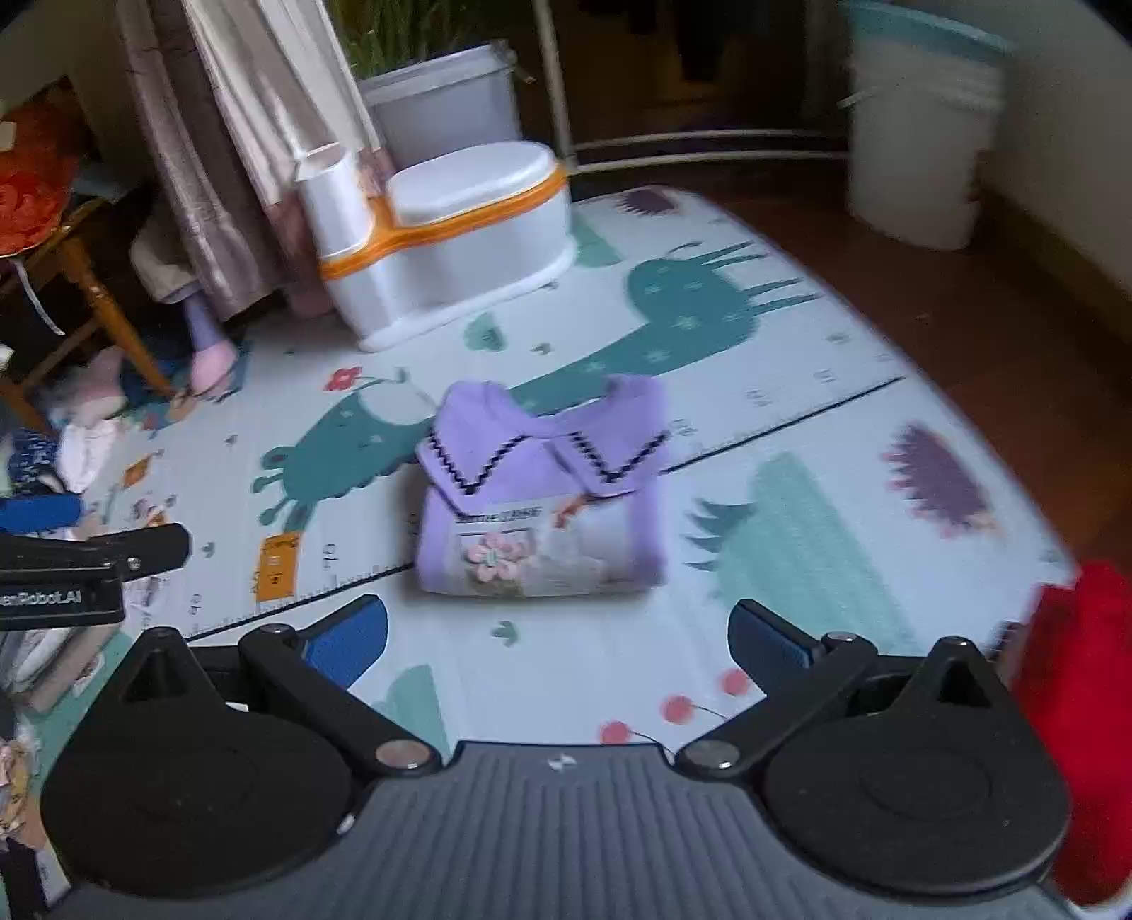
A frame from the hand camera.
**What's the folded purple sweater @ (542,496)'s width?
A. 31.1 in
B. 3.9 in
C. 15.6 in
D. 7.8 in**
D

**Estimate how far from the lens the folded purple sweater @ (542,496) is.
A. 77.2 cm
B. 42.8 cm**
B

